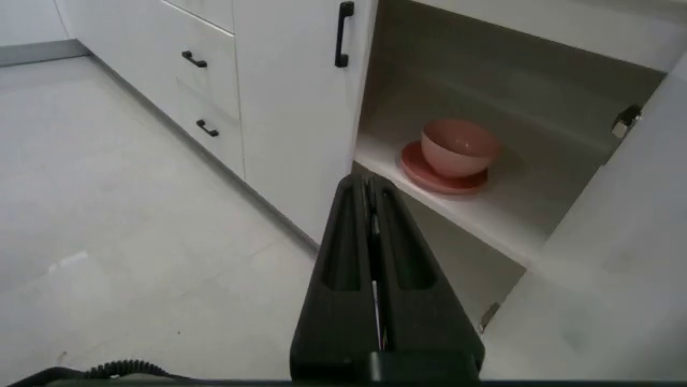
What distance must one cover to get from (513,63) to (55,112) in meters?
1.707

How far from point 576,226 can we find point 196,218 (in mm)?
940

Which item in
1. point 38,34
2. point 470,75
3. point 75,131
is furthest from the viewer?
point 38,34

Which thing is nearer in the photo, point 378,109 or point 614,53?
point 614,53

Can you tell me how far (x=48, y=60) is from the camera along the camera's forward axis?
1.809 metres

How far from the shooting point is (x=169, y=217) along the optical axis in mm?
1033

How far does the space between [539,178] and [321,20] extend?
1.563ft

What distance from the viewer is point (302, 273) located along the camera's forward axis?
2.972ft

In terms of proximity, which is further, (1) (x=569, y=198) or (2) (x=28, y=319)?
(2) (x=28, y=319)

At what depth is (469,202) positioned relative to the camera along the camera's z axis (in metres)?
0.578

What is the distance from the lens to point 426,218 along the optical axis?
0.905m

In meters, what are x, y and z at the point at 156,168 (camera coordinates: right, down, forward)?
(-0.641, -0.090, 1.208)

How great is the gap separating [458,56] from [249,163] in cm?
65.1

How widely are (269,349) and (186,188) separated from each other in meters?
0.622

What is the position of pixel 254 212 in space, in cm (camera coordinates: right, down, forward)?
(-26.4, 5.4, 106.2)

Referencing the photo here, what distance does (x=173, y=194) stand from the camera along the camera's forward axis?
111.3cm

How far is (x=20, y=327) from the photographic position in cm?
75.9

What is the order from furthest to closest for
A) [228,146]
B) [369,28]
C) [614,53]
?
1. [228,146]
2. [369,28]
3. [614,53]

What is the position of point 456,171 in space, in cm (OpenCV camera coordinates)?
(19.4, -3.9, 59.9)

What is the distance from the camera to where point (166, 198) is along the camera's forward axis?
1.094 metres

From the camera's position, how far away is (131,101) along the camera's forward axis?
1548mm

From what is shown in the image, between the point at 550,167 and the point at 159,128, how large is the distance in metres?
1.353

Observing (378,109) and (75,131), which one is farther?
(75,131)
